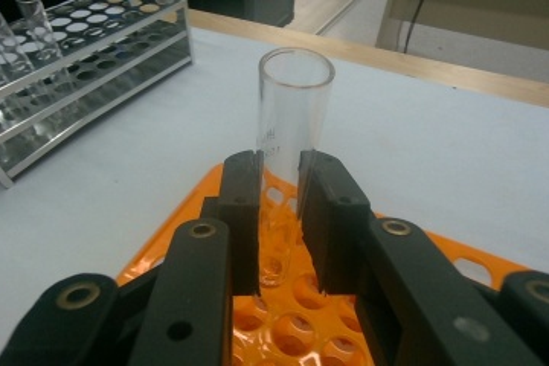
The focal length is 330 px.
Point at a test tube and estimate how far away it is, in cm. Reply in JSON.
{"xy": [295, 70], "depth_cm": 7.8}
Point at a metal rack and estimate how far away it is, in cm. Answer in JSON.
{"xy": [122, 60], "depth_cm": 32.4}
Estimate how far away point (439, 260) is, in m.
0.063
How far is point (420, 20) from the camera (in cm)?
131.6
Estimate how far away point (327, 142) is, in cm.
30.4
